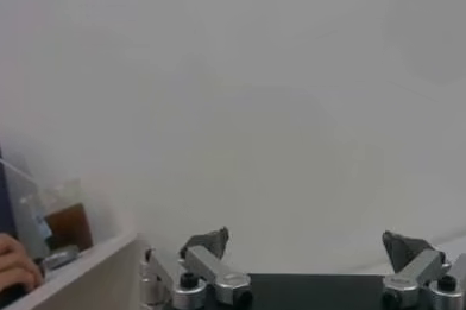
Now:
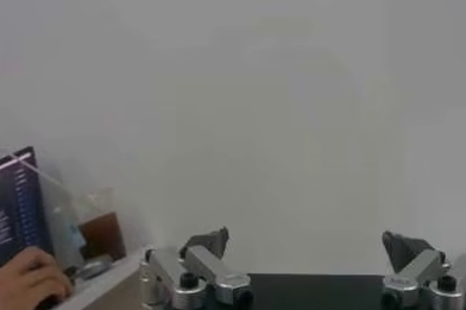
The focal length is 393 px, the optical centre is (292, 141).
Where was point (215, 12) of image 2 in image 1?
[186, 10]
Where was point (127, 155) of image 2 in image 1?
[95, 147]
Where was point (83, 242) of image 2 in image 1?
[49, 233]
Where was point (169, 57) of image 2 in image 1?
[139, 52]
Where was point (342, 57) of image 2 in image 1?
[308, 59]
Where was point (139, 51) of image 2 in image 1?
[109, 45]
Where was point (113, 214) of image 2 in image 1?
[80, 205]
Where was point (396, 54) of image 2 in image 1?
[359, 58]
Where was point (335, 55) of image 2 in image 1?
[301, 57]
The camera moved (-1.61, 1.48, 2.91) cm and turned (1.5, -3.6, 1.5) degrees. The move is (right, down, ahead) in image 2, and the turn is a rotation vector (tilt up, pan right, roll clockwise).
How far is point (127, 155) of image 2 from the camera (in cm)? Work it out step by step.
Same point in image 1: (95, 147)
Lens distortion: small
With the camera's turn undone = (95, 147) rotated by (-1.5, 3.6, -1.5) degrees = (125, 162)
Disparity in y = 162 - 155 = 7 px, too small to triangulate
Estimated depth ~ 72.4 cm
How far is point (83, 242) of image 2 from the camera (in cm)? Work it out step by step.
Same point in image 1: (49, 233)
Lens distortion: small
With the camera's turn undone = (49, 233) rotated by (-1.5, 3.6, -1.5) degrees = (83, 246)
Disparity in y = 246 - 242 = 4 px, too small to triangulate
Estimated depth ~ 67.3 cm
